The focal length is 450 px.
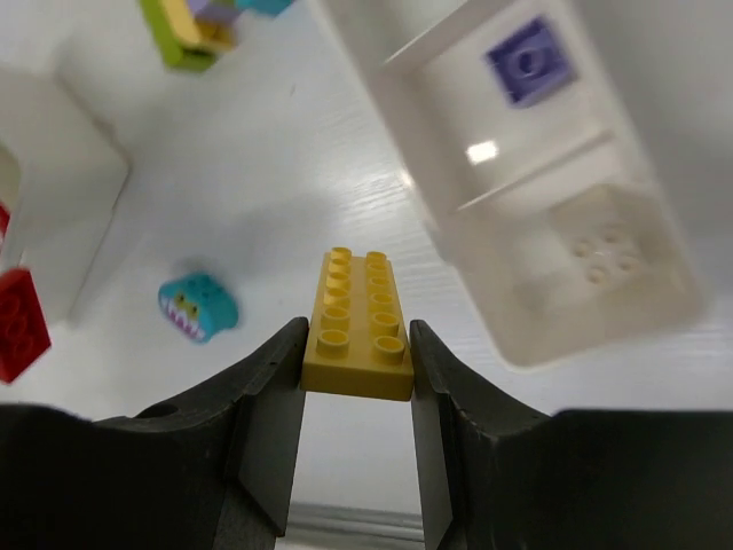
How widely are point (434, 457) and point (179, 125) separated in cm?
36.2

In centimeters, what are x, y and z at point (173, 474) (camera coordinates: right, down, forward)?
(-2.4, 2.4, 5.2)

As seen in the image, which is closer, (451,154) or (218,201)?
(451,154)

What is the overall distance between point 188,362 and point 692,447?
1.517ft

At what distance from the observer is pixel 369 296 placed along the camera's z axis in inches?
6.60

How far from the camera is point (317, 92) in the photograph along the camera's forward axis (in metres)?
0.30

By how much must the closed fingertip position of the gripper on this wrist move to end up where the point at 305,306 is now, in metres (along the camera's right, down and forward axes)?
(-0.050, 0.008, 0.206)

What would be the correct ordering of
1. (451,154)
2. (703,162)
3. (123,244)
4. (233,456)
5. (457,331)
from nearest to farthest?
(233,456) → (703,162) → (451,154) → (457,331) → (123,244)

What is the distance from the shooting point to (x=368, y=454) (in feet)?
1.22

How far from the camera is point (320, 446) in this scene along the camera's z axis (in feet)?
1.28

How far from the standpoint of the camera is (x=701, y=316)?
18.8cm

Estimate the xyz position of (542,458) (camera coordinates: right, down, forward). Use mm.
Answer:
(14, 16, 37)

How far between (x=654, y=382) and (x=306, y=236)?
246mm

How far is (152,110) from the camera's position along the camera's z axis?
1.210ft

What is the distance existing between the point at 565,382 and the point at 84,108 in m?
0.46

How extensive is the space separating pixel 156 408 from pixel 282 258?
0.921 feet

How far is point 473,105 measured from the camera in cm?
25.8

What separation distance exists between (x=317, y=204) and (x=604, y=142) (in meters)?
0.19

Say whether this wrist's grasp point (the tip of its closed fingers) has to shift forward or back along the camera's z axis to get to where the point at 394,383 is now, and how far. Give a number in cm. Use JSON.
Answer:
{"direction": "back", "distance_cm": 2.5}

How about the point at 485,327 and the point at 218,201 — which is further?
the point at 218,201

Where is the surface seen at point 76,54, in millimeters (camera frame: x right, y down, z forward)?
(-263, -190, 389)

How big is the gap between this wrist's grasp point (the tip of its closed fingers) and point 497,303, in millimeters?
129

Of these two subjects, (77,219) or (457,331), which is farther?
(77,219)

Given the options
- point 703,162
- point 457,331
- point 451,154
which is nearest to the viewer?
point 703,162

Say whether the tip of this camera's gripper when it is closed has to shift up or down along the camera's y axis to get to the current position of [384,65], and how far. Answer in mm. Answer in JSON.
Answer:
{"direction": "up", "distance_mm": 128}

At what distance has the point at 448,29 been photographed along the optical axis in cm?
23.1

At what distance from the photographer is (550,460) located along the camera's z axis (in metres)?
0.04
